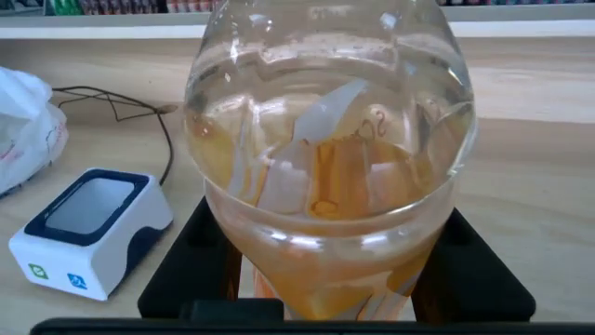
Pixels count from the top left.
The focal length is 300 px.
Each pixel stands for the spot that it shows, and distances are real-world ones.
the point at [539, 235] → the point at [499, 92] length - 0.26 m
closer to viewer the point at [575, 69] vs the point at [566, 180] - The point at [566, 180]
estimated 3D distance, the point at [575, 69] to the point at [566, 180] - 0.18 m
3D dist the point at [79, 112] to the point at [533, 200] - 0.84 m
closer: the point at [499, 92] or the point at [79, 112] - The point at [499, 92]
